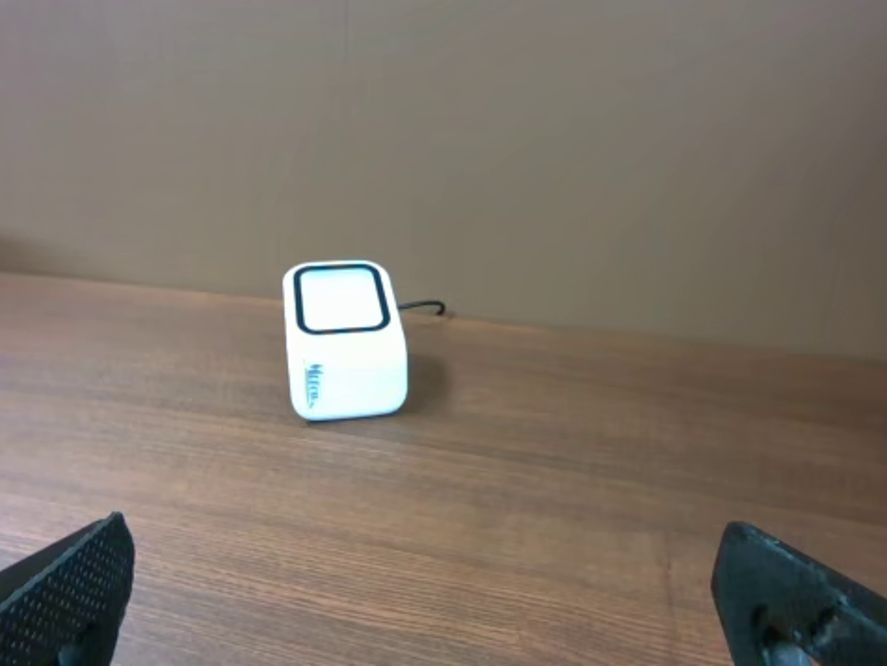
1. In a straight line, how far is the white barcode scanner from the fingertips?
37.6 centimetres.
